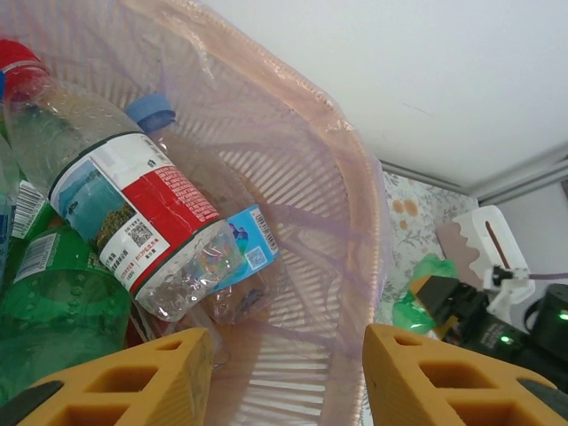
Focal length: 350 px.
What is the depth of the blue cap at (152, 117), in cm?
22.4
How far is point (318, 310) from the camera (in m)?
0.208
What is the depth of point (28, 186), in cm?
19.9
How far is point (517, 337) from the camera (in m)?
0.386
